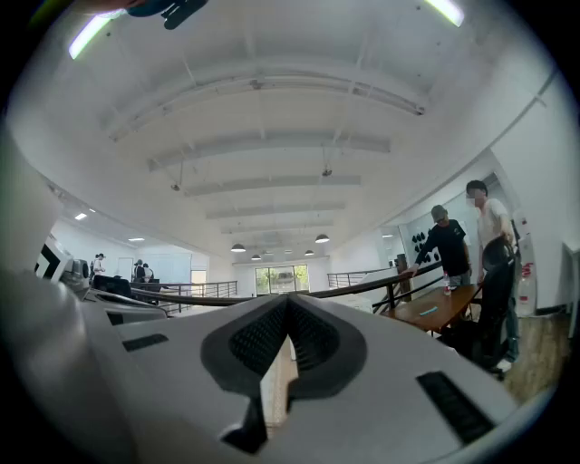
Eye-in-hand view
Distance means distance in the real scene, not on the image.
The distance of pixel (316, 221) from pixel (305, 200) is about 5.3 ft.
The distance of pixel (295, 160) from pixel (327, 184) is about 4.0 ft.
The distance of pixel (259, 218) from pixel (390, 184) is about 15.0 ft.
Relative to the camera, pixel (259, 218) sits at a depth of 17.9 ft.
